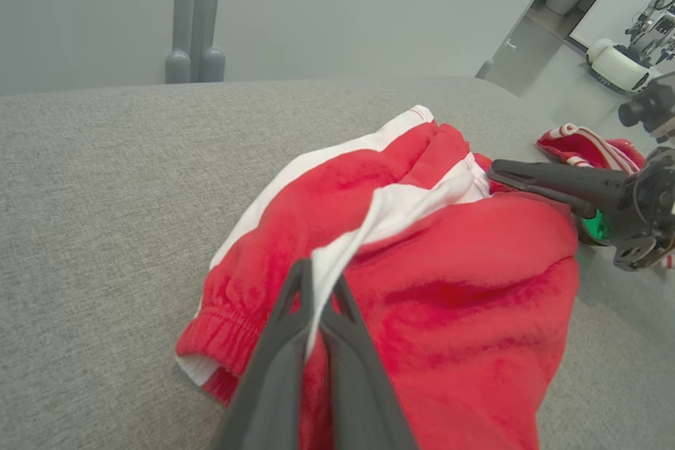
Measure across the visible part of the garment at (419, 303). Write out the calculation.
Real size ≈ 17.1 cm
Endpoints: (243, 213), (554, 372)
Size in the image = sqrt((554 - 243)^2 + (372 - 213)^2) = 349 px
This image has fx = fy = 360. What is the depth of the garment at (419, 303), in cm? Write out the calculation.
Distance from the camera = focal length * real size / size in the image = 360 * 17.1 / 349 = 17.6 cm
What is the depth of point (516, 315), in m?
0.169
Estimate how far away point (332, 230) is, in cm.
17.7
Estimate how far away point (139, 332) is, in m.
0.140
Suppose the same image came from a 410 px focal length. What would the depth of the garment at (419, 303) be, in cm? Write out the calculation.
Distance from the camera = focal length * real size / size in the image = 410 * 17.1 / 349 = 20.1 cm
